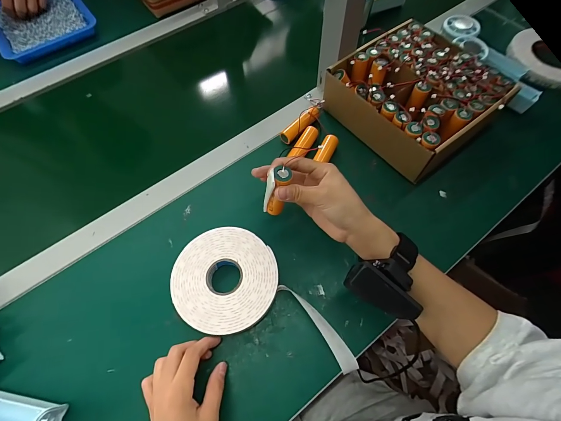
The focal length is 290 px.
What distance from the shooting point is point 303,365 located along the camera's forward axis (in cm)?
31.5

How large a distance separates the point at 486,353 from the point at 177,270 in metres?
0.33

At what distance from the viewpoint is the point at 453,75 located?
400mm

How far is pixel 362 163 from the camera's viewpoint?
437 mm

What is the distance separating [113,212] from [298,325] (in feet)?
0.97

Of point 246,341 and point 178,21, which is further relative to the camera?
point 178,21

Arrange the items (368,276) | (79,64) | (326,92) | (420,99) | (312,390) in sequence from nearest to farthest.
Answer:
(368,276) → (312,390) → (420,99) → (326,92) → (79,64)

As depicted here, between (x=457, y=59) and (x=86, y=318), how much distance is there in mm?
596

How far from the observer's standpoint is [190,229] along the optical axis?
39.0 cm

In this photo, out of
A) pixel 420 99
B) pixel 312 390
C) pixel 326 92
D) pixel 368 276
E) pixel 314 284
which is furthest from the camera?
pixel 326 92

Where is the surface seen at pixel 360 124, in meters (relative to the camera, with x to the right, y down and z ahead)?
(0.115, -0.124, 0.416)

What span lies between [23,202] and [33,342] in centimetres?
78.3

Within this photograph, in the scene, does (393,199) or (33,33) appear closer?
(393,199)

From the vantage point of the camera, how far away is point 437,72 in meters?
0.40

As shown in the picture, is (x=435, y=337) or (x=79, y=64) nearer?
(x=435, y=337)

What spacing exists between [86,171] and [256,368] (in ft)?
3.24

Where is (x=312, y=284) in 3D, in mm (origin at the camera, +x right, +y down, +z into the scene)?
(39, 90, 353)

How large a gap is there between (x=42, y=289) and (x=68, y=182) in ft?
2.52

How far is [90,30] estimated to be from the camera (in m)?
0.57

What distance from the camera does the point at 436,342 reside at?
0.31 metres

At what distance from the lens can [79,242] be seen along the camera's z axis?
0.38 m

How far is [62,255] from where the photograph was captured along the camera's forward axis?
37.2 cm

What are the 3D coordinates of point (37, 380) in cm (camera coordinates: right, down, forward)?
(-26.6, 18.5, 31.6)
